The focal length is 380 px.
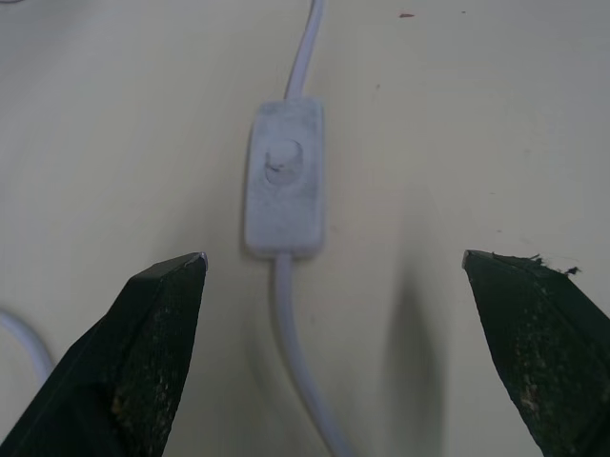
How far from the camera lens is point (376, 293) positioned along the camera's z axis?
0.13m

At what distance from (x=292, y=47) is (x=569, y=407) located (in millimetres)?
165

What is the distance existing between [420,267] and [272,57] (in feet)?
0.37

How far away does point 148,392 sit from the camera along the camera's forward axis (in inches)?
2.60

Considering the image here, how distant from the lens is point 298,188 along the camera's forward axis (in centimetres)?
13.0

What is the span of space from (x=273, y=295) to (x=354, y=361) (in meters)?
0.03

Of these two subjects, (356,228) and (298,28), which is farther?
(298,28)

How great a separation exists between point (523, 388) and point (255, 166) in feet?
0.33

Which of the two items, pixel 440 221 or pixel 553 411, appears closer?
pixel 553 411

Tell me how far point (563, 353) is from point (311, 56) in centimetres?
15.1

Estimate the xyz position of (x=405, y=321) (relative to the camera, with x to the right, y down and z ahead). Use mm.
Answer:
(33, 30, 124)

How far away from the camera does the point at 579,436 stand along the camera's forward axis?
62 mm

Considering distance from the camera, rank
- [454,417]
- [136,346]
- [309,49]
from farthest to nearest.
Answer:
1. [309,49]
2. [454,417]
3. [136,346]

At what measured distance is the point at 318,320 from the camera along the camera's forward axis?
0.12 meters

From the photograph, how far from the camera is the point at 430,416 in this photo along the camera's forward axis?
0.11 m

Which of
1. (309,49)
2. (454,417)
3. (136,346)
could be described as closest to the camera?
(136,346)

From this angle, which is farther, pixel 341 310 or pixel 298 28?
pixel 298 28

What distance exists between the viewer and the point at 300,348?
0.390 feet

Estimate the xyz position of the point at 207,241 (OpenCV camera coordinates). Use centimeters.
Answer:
(-3.5, 0.4, 13.4)

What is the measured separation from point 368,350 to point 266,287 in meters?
0.04

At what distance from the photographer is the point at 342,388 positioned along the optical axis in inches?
4.54

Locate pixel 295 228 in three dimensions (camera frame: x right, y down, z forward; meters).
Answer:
(-0.003, 0.000, 0.126)

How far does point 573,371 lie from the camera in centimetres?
6.3
